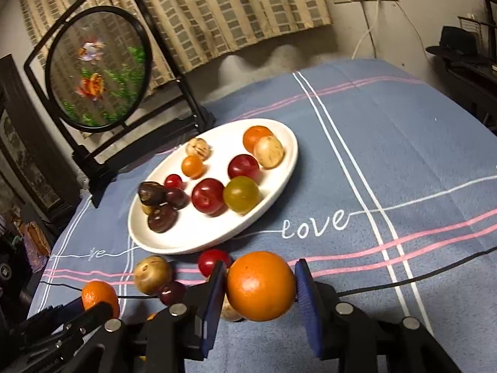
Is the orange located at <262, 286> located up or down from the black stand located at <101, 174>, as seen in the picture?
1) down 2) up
1

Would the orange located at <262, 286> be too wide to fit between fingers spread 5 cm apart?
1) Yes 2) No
2

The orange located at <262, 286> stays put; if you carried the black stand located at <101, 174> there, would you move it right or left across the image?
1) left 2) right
2

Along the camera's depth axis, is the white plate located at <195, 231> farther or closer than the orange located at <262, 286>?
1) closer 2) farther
2

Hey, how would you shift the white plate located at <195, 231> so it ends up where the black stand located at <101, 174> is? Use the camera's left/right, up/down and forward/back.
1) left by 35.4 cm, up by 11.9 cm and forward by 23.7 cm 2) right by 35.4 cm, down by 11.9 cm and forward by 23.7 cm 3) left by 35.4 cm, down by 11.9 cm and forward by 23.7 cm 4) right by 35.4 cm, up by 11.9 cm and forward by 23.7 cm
1

